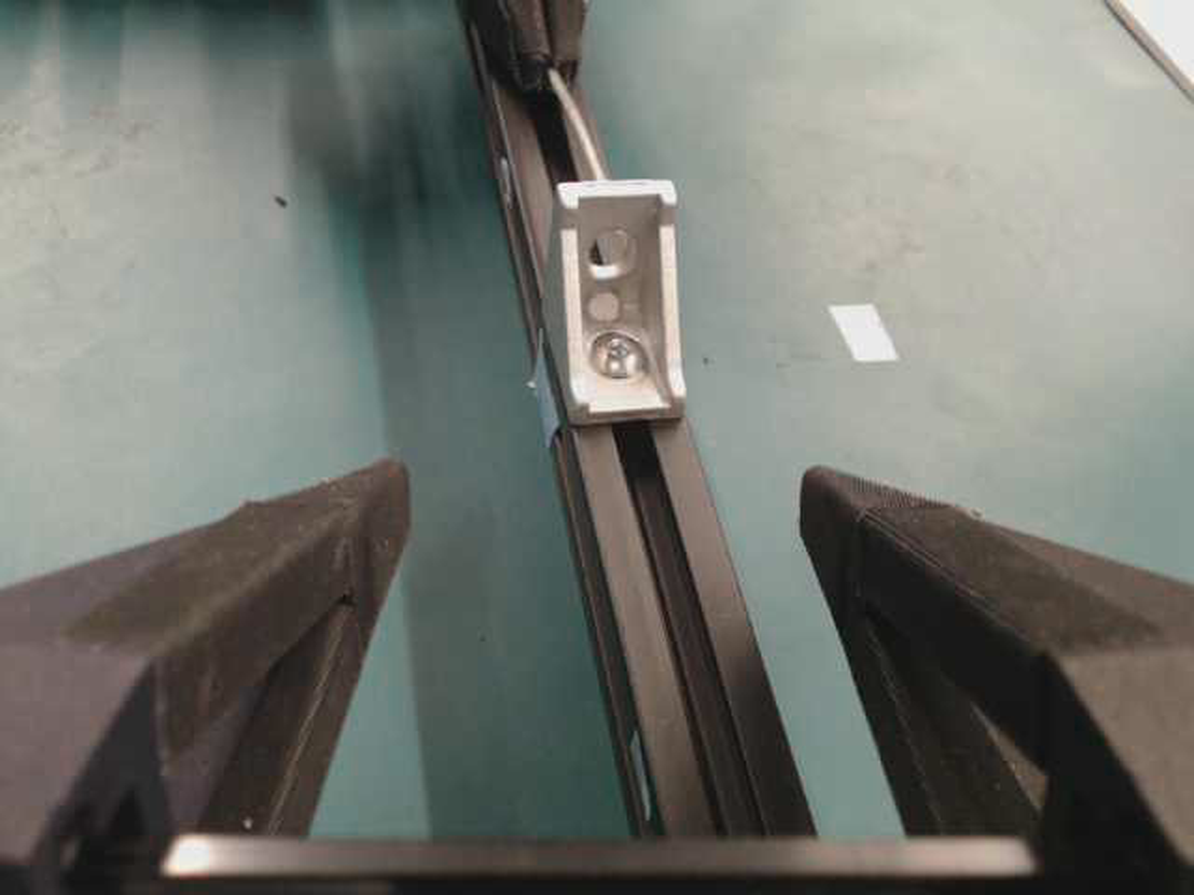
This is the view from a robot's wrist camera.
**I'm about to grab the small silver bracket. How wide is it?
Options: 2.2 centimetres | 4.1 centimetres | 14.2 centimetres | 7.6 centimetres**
2.2 centimetres

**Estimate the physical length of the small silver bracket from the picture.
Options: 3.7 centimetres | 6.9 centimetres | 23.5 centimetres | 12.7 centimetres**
3.7 centimetres

